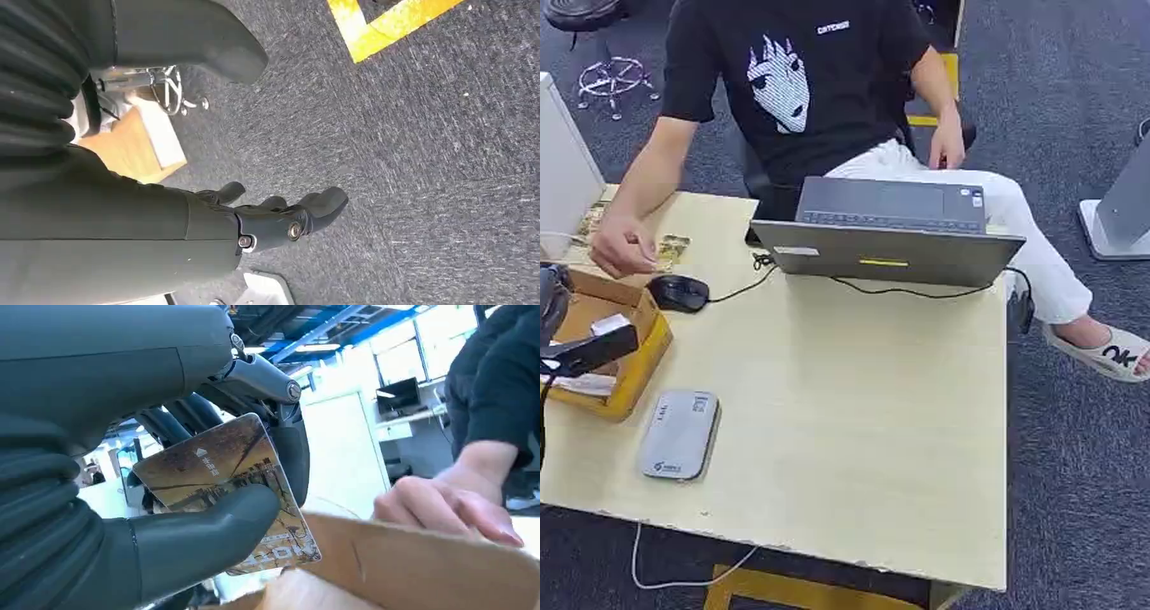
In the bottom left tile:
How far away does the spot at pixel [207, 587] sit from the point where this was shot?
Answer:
The camera is separated from the spot at pixel [207, 587] by 306 mm.
